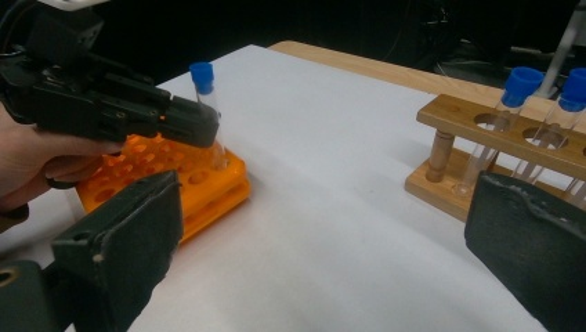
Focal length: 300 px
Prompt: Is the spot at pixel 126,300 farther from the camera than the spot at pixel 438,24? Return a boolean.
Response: False

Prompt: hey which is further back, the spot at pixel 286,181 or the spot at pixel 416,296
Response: The spot at pixel 286,181

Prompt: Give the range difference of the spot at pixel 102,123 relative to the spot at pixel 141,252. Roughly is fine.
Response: About 133 millimeters

